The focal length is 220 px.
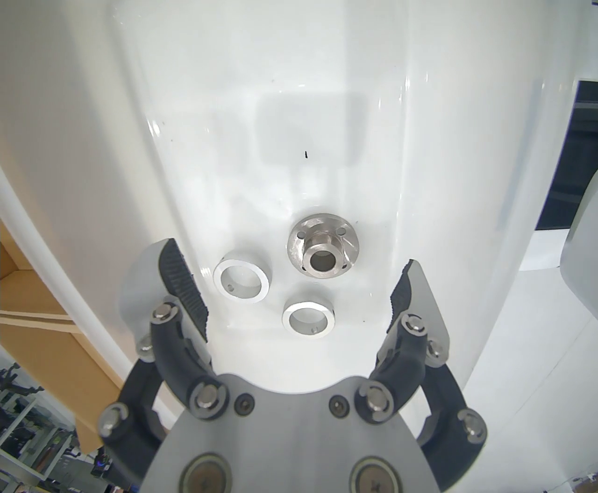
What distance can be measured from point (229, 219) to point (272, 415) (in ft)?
0.490

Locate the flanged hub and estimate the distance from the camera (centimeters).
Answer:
(323, 252), 16.6 centimeters

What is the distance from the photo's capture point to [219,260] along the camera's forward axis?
201 mm

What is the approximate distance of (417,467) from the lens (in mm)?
46

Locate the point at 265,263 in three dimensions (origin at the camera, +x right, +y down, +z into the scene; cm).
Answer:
(-2.3, 1.2, 19.7)

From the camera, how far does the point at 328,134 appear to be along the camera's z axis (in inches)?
5.67

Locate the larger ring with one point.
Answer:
(241, 281)

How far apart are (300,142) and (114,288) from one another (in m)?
0.169

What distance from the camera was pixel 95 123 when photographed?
148mm

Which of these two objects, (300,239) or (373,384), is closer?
(373,384)

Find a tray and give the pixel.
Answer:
[187,140]

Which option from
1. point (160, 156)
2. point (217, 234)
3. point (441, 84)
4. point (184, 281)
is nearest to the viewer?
point (184, 281)

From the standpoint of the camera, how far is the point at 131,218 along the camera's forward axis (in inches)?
6.99

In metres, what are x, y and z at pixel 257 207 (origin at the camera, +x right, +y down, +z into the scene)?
(-0.027, -0.033, 0.173)

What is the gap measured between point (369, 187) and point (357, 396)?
136mm

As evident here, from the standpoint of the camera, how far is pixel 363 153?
148 mm

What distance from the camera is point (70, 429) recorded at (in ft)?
8.499

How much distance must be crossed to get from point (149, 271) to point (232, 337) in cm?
19.0

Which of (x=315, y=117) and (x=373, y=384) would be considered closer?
(x=373, y=384)

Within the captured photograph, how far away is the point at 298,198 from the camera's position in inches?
6.58
